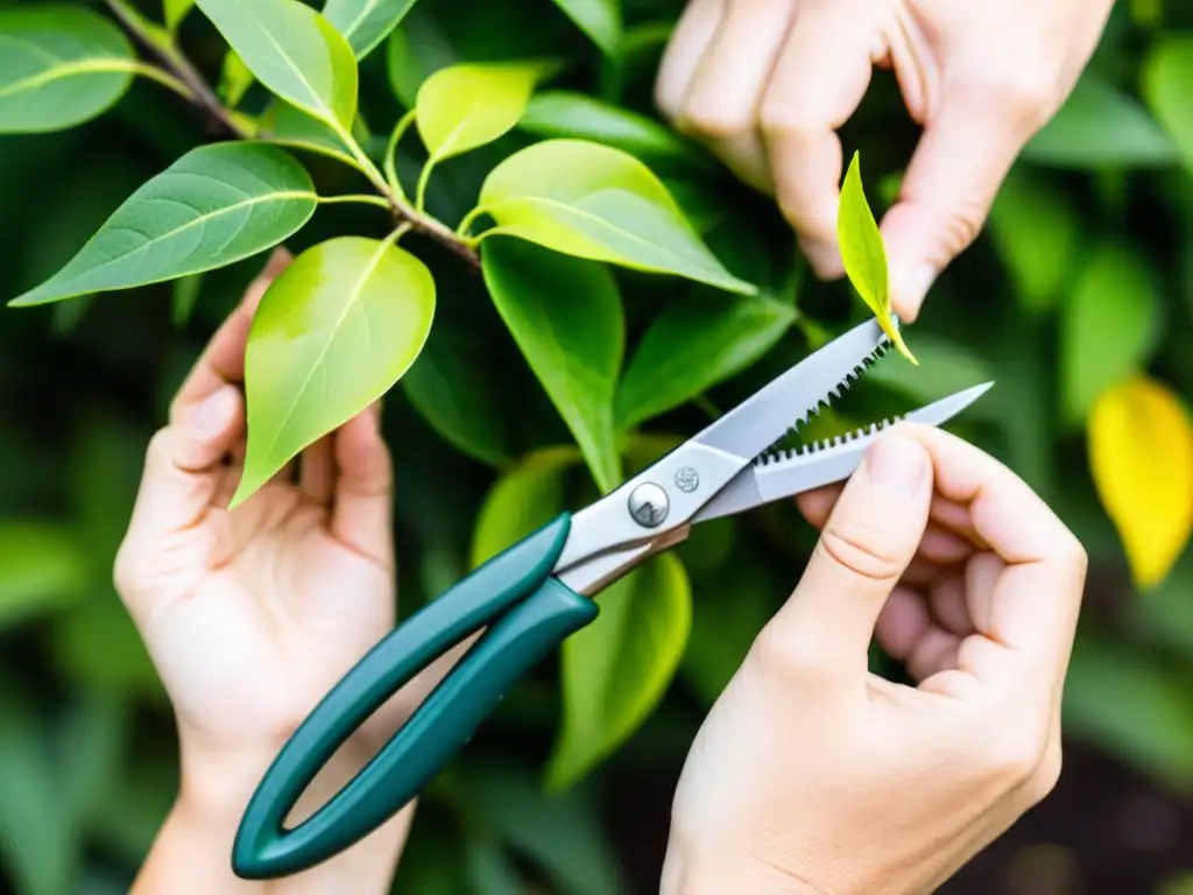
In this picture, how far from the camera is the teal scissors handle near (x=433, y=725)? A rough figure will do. Close to 17 inches.
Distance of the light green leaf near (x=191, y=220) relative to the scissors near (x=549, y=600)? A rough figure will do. About 5 inches apart.
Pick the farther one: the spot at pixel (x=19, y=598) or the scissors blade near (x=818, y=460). The spot at pixel (x=19, y=598), I'd say.
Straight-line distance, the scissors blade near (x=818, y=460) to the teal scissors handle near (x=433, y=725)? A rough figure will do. Best guess: 5 inches.
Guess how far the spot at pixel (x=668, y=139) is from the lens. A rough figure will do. About 19 inches from the camera.
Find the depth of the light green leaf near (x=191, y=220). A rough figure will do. Close to 16 inches.
